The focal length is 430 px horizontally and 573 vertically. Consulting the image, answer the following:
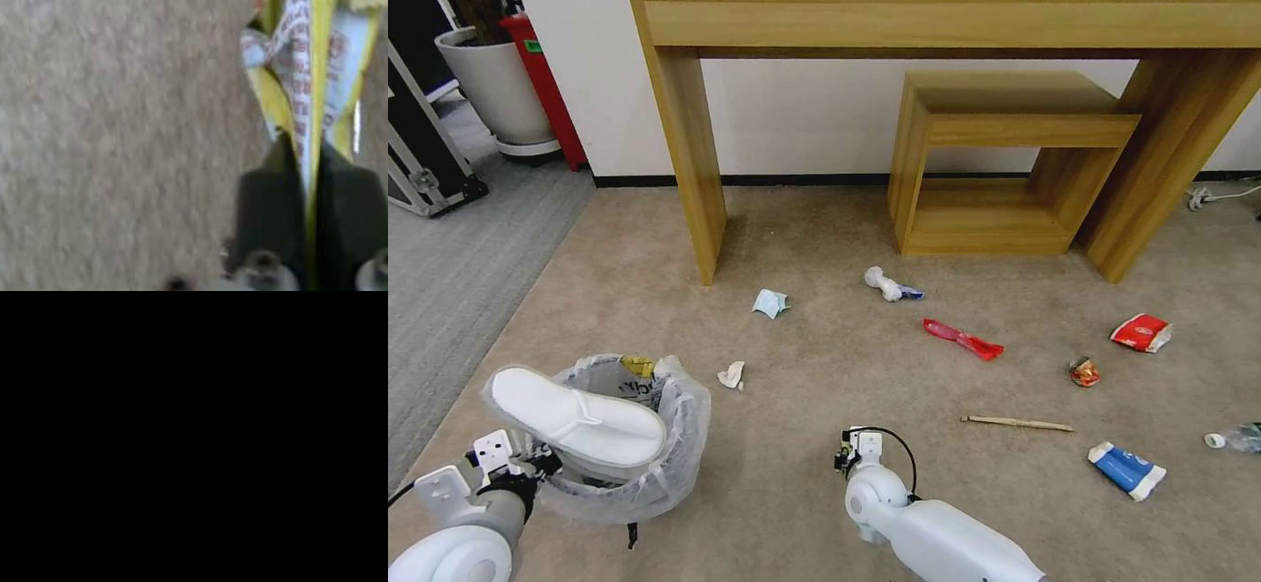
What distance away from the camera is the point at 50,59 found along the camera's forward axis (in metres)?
0.146

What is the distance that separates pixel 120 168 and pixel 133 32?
0.110 ft

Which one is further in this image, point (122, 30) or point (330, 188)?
point (122, 30)

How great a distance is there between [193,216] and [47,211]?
45mm

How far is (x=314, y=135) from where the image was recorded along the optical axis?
112 mm

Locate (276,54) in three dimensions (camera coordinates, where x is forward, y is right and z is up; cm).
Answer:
(12.4, 2.5, 2.0)

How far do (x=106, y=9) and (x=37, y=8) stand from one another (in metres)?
0.024

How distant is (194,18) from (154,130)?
0.096ft

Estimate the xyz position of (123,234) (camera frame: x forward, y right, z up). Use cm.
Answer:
(12.8, -2.0, -1.9)

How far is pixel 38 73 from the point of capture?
146 mm

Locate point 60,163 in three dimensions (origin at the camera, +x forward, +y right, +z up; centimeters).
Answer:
(13.7, -4.0, -0.4)

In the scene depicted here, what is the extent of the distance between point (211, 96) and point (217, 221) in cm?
2.9

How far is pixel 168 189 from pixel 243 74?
0.035 meters

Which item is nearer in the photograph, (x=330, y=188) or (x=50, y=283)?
(x=330, y=188)

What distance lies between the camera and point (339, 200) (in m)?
0.099

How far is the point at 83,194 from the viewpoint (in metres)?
0.134

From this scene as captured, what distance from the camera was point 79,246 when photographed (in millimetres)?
131

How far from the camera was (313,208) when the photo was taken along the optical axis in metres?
0.109

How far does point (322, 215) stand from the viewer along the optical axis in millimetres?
104

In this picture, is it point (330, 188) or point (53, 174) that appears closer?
point (330, 188)

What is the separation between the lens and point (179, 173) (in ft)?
0.418
